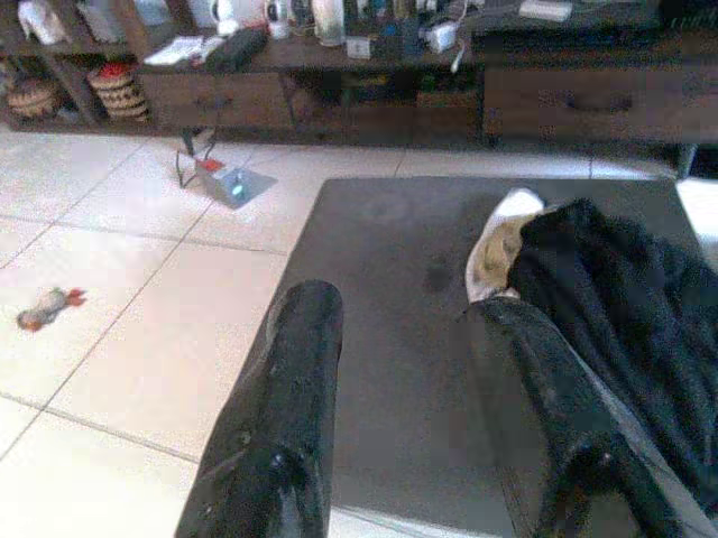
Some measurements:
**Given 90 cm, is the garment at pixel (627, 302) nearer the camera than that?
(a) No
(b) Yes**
(b) Yes

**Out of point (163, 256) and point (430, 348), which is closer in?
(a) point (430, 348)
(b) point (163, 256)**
(a) point (430, 348)

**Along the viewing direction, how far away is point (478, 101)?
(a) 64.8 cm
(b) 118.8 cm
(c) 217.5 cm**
(b) 118.8 cm

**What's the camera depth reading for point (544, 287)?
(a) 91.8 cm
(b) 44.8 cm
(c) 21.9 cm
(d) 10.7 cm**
(b) 44.8 cm

